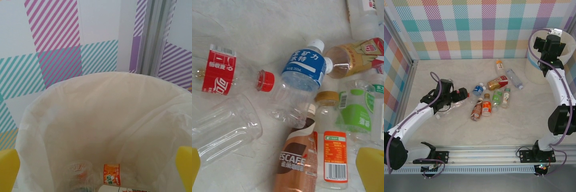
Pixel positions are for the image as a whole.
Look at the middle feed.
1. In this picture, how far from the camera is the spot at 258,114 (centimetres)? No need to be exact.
25 cm
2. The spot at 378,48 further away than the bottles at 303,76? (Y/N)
Y
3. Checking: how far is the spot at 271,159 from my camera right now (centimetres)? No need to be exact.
25 cm
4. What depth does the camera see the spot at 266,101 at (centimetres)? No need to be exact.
26 cm
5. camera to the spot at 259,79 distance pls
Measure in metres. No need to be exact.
0.22 m
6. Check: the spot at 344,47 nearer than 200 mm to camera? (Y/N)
N
